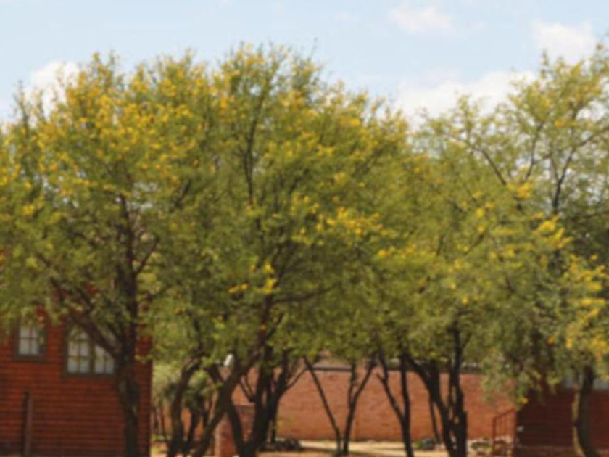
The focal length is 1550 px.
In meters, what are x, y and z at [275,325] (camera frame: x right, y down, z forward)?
(-0.47, 1.58, 25.33)

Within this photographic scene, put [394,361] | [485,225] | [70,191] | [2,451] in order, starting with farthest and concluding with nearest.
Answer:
[394,361], [2,451], [485,225], [70,191]

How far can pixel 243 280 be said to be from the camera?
23.7 metres

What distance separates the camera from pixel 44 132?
23.5 m

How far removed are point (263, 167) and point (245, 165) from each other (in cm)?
34

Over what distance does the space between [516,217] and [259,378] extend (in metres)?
9.31

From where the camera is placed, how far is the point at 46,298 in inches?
926

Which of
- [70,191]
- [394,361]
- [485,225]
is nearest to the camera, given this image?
[70,191]

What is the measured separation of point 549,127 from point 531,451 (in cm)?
1259

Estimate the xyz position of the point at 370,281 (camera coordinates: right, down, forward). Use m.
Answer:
(1.04, 0.84, 24.62)

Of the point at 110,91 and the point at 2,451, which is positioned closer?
the point at 110,91

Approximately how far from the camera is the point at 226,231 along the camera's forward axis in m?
24.0

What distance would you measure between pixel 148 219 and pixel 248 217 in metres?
1.55

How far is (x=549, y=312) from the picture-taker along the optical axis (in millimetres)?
26603

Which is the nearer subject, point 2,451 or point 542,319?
point 542,319

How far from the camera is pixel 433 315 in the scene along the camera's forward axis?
27.6 metres

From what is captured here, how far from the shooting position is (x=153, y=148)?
22765 millimetres

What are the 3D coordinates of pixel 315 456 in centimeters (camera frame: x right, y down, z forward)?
(30, 614, 4189)

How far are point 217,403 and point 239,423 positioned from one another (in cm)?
975

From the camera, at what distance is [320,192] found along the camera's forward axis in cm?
2423

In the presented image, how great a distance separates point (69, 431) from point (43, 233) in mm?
10896

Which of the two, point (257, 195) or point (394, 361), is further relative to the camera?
point (394, 361)

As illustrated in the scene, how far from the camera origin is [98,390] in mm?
33894
